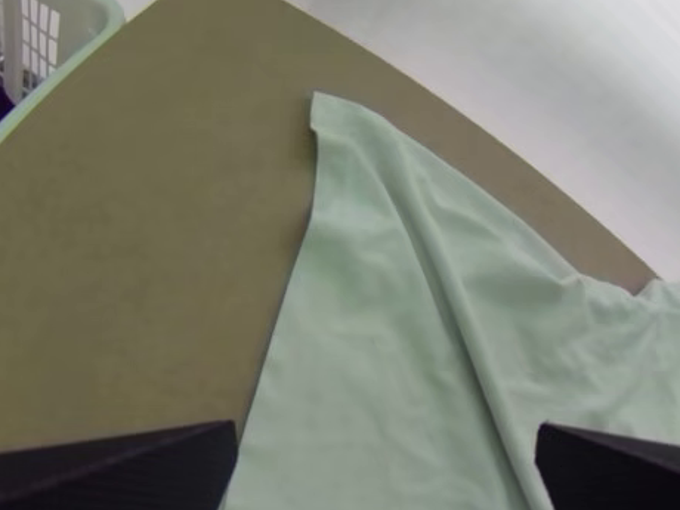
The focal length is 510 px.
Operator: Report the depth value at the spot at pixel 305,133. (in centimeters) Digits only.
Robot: 42.8
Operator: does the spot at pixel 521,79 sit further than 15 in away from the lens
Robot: Yes
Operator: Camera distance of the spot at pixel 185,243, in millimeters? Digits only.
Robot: 354
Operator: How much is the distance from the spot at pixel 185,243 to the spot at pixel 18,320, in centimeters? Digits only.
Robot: 13.2
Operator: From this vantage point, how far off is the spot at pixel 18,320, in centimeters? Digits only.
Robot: 29.1
